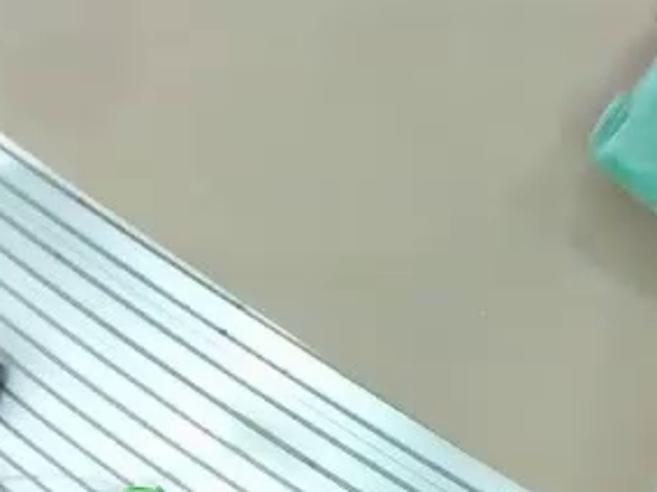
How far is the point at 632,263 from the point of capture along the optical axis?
0.624 m

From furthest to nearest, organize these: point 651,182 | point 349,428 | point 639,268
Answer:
1. point 349,428
2. point 639,268
3. point 651,182

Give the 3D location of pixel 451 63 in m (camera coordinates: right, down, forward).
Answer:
(0.098, -0.148, 0.667)

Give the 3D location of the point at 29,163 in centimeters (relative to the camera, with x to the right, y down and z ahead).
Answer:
(-32.2, -8.9, 86.3)

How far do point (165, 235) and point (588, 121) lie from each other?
1.160 feet

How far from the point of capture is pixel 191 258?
26.62 inches

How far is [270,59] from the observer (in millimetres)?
692

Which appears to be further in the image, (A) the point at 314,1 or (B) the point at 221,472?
(B) the point at 221,472

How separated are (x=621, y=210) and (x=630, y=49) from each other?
0.136 metres

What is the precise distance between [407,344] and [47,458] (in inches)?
16.53

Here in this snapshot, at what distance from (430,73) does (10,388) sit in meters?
0.534

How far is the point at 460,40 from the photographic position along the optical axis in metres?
0.669

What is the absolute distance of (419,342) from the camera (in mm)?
641

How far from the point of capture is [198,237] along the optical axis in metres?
0.679

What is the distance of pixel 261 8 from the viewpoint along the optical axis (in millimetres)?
699

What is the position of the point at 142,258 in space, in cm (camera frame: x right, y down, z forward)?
(-18.6, 1.2, 82.8)

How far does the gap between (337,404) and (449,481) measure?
0.126 metres

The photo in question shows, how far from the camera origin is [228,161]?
684 mm

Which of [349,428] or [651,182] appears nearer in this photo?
[651,182]

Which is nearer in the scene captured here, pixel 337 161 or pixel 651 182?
pixel 651 182

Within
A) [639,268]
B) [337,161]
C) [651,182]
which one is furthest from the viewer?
[337,161]

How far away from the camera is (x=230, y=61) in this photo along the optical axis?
27.42 inches

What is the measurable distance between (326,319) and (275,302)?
0.140 ft
